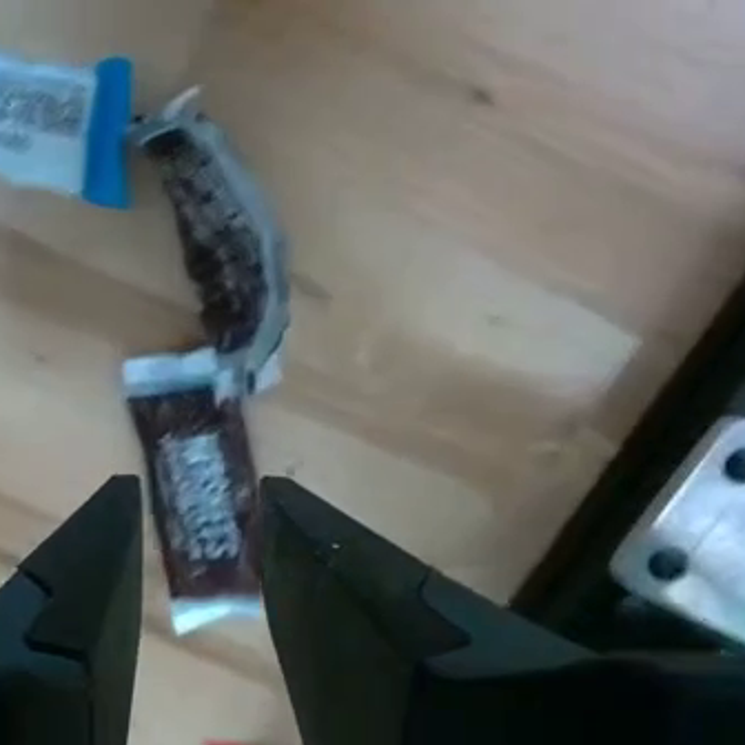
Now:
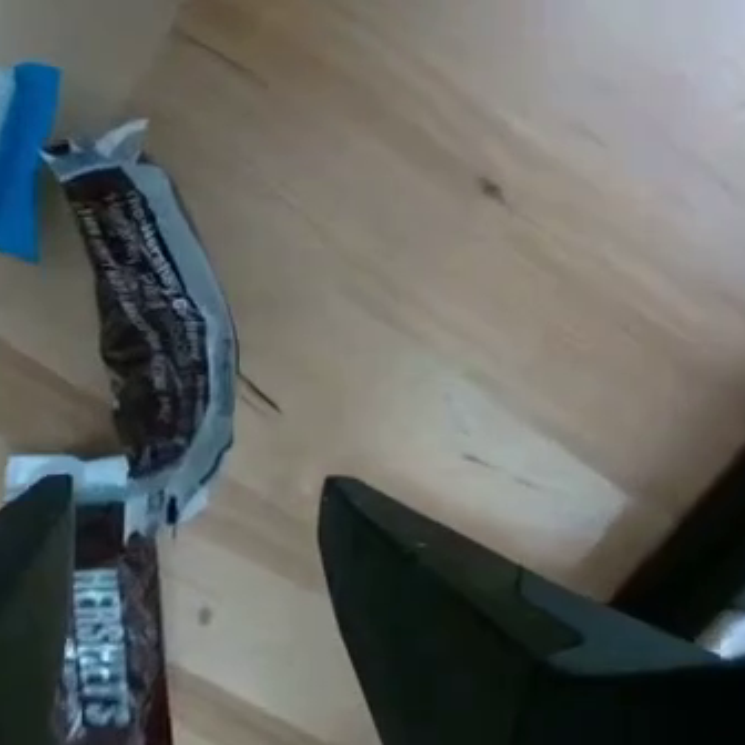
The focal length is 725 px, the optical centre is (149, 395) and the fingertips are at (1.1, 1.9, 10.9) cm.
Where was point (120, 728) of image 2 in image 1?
[232, 558]
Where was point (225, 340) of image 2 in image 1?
[276, 243]
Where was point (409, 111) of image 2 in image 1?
[402, 46]
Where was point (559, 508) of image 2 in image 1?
[578, 355]
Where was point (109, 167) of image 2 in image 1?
[174, 128]
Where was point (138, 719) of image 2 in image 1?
[244, 552]
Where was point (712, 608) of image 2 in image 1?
[710, 416]
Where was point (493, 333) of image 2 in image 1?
[499, 214]
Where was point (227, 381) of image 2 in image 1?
[282, 274]
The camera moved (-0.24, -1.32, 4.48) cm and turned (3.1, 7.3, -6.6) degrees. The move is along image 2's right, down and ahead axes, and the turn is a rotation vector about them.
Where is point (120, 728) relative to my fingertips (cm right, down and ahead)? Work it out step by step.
Match in image 1: (232, 558)
Lens distortion: small
Without the rotation = (232, 558) rotated by (-3.1, -7.3, 6.6) degrees = (118, 602)
Shift in y = 602 − 728 = -126 px
Pixels from centre = 602 − 395 = 207 px
Depth = (focal length × move down − pixels from centre × move ahead) ÷ shift = (725 × (-1.32) − 207 × 4.48) ÷ (-126) = (-957 − 927.36) ÷ (-126) = -1884.36 ÷ (-126) = 15.0 cm
Right of the camera = (x − centre x) × depth ÷ focal length = (120 − 149) × 15.0 ÷ 725 = -0.6 cm
Down from the camera = (y − centre y) × depth ÷ focal length = (728 − 395) × 15.0 ÷ 725 = 6.9 cm
From the fingertips = (right, down, depth) − fingertips = (-0.6, 6.9, 15.0) − (1.1, 1.9, 10.9) = (-1.7, 5.0, 4.1) cm
If I closed now, would that point be between the fingertips? no
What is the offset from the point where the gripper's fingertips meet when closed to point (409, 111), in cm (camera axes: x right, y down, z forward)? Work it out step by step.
Match in image 1: (402, 46)
Lens distortion: small
Without the rotation = (402, 46) rotated by (-3.1, -7.3, 6.6) degrees = (331, 129)
Shift in x = 331 − 409 = -78 px
Pixels from centre = 331 − 149 = 182 px
Depth = (focal length × move right − pixels from centre × move ahead) ÷ shift = (725 × (-0.24) − 182 × 4.48) ÷ (-78) = (-174 − 815.36) ÷ (-78) = -989.36 ÷ (-78) = 12.7 cm
Right of the camera = (x − centre x) × depth ÷ focal length = (409 − 149) × 12.7 ÷ 725 = 4.6 cm
Down from the camera = (y − centre y) × depth ÷ focal length = (111 − 395) × 12.7 ÷ 725 = -5.0 cm
From the fingertips = (right, down, depth) − fingertips = (4.6, -5.0, 12.7) − (1.1, 1.9, 10.9) = (3.5, -6.9, 1.8) cm
If I closed now, would that point be between the fingertips? no
